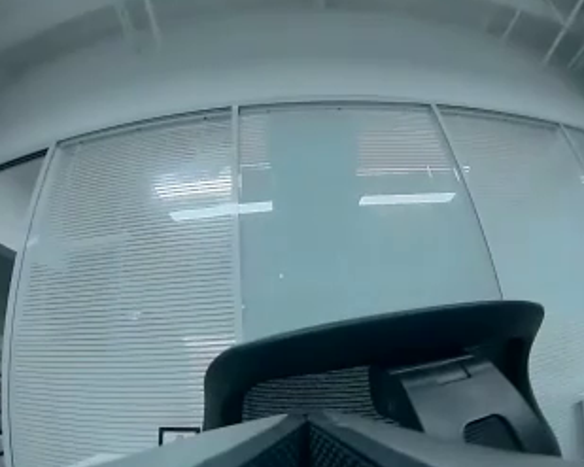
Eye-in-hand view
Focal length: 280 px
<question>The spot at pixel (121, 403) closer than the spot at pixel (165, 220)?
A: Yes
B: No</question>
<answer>A</answer>
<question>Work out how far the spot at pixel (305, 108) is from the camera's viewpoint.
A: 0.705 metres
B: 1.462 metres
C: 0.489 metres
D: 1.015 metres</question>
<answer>B</answer>
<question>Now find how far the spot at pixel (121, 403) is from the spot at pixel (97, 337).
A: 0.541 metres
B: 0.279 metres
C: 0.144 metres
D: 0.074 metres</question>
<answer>B</answer>
